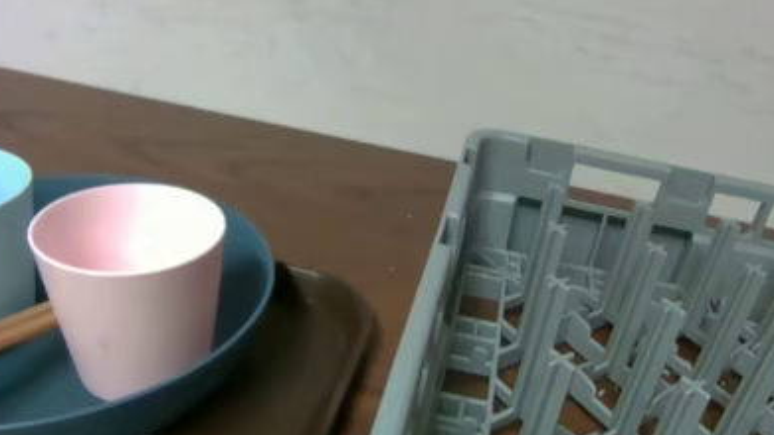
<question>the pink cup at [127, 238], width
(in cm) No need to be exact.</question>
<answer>approx. 7 cm</answer>
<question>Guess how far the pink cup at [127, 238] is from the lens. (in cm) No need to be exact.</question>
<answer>approx. 30 cm</answer>
